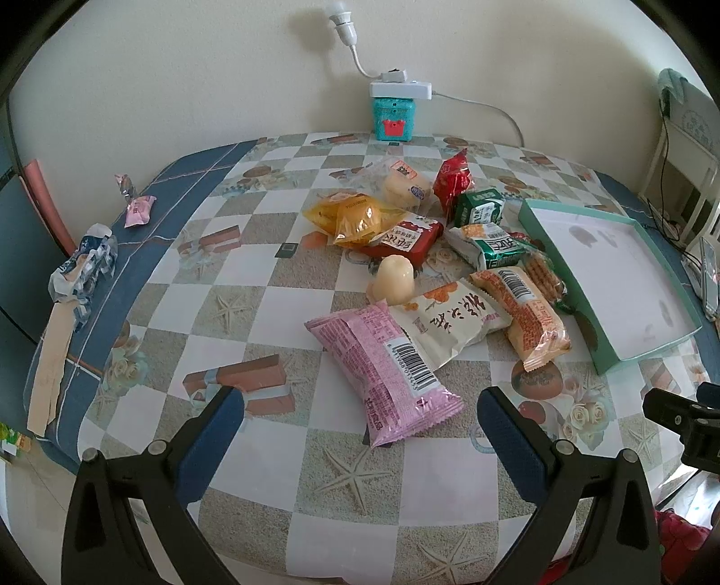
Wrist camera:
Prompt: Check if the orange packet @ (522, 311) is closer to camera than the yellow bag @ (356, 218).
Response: Yes

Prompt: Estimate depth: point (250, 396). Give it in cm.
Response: 19.2

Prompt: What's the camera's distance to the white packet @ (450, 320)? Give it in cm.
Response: 20.3

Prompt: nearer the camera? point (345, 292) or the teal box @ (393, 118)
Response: point (345, 292)

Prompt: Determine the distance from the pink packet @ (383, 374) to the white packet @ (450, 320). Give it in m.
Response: 0.076

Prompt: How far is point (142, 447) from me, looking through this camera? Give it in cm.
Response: 15.9

